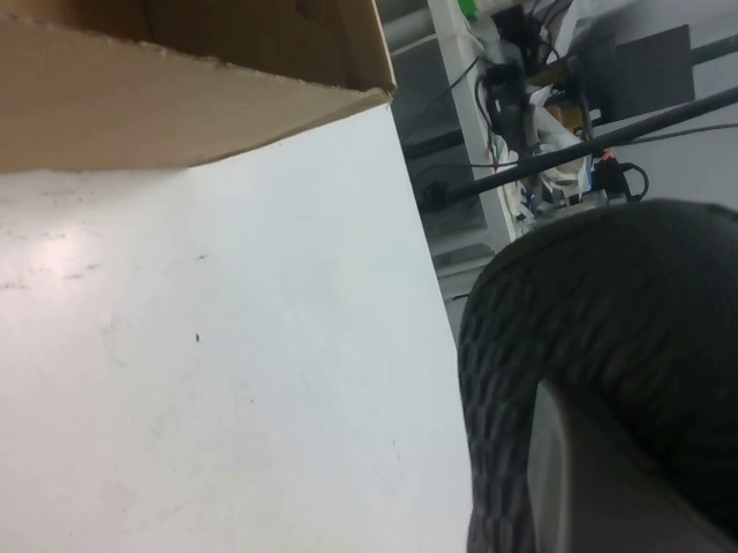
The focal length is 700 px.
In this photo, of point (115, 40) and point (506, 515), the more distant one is point (115, 40).
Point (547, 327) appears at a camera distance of 11.9 cm.
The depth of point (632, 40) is 165.5 cm.
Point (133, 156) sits 31.2 cm from the camera.
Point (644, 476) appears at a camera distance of 8.2 cm.
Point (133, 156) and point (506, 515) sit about 24.9 cm from each other.
